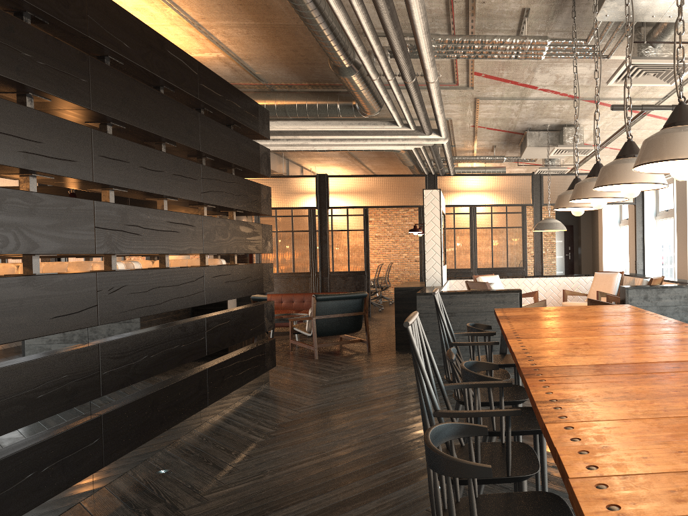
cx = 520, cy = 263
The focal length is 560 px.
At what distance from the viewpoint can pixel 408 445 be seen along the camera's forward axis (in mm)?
3686

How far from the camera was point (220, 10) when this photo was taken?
13.6ft

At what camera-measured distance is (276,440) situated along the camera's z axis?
384cm

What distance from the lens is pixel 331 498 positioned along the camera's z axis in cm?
291

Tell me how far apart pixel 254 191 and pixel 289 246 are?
6.30 m

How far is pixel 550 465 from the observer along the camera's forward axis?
3276 millimetres

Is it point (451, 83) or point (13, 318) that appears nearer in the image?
point (13, 318)

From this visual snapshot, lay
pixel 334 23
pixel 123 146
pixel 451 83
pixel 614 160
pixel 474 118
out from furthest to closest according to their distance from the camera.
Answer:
pixel 474 118
pixel 451 83
pixel 334 23
pixel 123 146
pixel 614 160

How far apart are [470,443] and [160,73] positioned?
3.43m

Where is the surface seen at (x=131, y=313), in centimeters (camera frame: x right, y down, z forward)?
(-231, 29, 331)

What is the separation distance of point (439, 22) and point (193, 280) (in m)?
2.70

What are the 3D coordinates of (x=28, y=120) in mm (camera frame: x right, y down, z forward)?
(-2261, -656, 2562)

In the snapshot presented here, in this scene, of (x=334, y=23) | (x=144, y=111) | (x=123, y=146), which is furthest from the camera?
(x=334, y=23)

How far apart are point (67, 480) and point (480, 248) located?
8966 millimetres

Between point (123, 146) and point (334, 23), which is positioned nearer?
point (123, 146)

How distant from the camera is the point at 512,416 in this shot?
2.70 meters

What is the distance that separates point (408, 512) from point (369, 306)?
353 inches

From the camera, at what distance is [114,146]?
3.18 metres

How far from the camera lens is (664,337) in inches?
116

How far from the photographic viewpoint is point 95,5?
9.98 ft

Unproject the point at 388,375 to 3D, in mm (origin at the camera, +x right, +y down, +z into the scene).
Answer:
(-1380, 1166, 5803)

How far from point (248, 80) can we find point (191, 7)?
1.77 m

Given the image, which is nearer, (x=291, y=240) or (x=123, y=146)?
(x=123, y=146)
